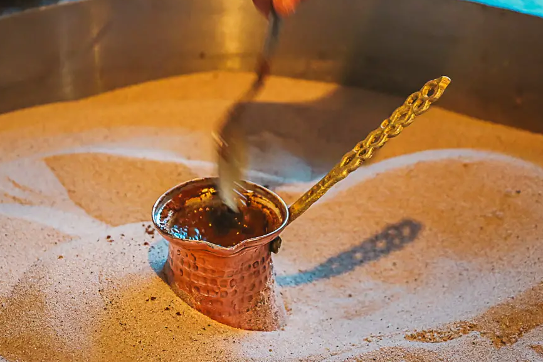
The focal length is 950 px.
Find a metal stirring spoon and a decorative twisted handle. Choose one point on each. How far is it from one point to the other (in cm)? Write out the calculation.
Metal stirring spoon: at (234, 130), depth ≈ 52.9 cm
Decorative twisted handle: at (373, 142), depth ≈ 49.4 cm
Offset in the image plane ≈ 7.4 cm
Depth offset = 52.9 - 49.4 = 3.5 cm
Distance = √(offset in the image plane² + depth offset²) = √(7.4² + 3.5²) = 8.2 cm
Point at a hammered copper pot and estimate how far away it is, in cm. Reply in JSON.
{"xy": [221, 266], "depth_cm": 49.1}
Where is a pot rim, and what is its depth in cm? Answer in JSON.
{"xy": [214, 246], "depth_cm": 47.4}
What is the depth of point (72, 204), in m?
0.635
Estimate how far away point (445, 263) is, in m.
0.611
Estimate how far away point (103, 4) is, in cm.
76.2
